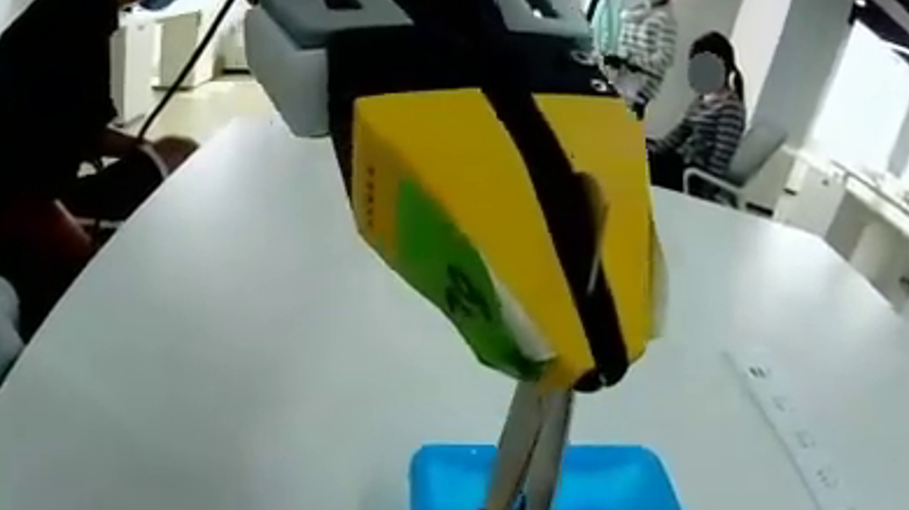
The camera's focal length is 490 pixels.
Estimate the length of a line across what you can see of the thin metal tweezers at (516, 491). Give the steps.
True span ≈ 1.4 cm
Edge pixels: (489, 485), (553, 499)
Apparent span = sqrt((553 - 489)^2 + (499 - 485)^2) = 66 px
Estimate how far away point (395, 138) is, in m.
0.06
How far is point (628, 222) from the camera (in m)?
0.07
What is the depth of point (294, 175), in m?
0.51
